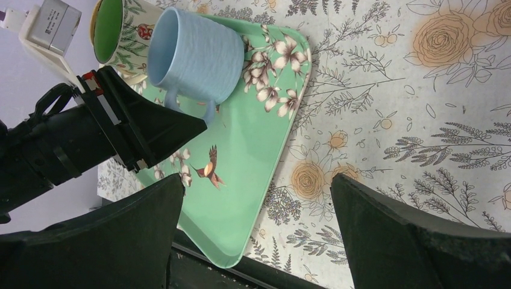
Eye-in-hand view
The handle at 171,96 is out of line with the gripper, and to fix that it must be moved in the image to the right.
As the camera sees it, getting the light blue mug at 196,54 to the tray at 233,153 takes a move of 3.6 cm to the right, 11.2 cm down and 5.9 cm forward.
In this shot, the vertical image direction of the tray at 233,153 with respect to the handle is down.
